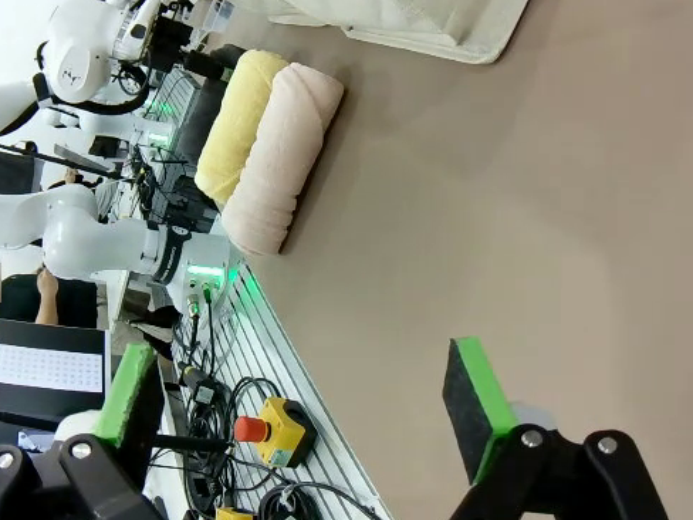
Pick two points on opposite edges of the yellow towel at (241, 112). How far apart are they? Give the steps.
True size: about 20.8 cm
Endpoints: (207, 193), (266, 53)
Apparent size = sqrt((266 - 207)^2 + (193 - 53)^2) = 152 px
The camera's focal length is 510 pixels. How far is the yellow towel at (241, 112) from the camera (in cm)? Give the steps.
Distance from the camera = focal length * true size / apparent size = 510 * 20.8 / 152 = 69.8 cm
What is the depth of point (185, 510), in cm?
94.6
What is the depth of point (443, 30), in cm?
34.4
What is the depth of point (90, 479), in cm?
8.5
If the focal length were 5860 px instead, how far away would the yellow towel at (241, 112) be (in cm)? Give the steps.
Distance from the camera = focal length * true size / apparent size = 5860 * 20.8 / 152 = 801.9 cm
